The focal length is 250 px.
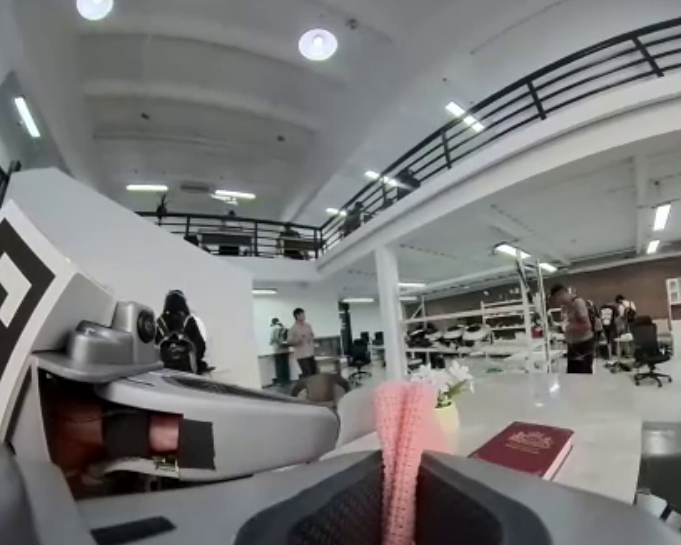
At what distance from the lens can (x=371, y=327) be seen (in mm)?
6073

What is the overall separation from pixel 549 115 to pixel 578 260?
4.389 m

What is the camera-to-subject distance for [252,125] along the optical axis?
4241 mm

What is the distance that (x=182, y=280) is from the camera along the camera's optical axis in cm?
287.5

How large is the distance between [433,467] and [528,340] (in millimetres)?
2580

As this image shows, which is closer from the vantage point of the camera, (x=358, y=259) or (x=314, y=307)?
(x=358, y=259)

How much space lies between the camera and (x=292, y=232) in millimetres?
6094

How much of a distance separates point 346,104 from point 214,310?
3506mm

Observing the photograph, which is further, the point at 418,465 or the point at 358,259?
the point at 358,259

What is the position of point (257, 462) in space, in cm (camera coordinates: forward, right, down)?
(8.8, -3.9, 7.7)

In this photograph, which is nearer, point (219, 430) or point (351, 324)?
point (219, 430)

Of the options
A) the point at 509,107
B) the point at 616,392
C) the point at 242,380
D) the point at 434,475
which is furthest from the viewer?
the point at 242,380

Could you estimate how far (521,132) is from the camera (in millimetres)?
1990

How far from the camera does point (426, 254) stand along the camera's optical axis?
15.256 feet

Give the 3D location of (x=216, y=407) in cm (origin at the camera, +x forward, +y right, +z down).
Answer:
(8.8, -5.1, 4.9)

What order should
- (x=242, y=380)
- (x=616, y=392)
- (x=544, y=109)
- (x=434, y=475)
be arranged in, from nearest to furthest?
(x=434, y=475), (x=616, y=392), (x=544, y=109), (x=242, y=380)

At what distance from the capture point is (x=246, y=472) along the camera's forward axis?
84 mm

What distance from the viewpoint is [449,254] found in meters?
4.729

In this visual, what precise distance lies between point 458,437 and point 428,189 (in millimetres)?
3035

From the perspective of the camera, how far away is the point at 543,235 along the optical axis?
3767mm

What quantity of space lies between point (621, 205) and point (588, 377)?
3.658m

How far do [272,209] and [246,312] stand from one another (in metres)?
3.352

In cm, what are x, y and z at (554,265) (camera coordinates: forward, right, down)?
(466.7, 498.4, -39.3)
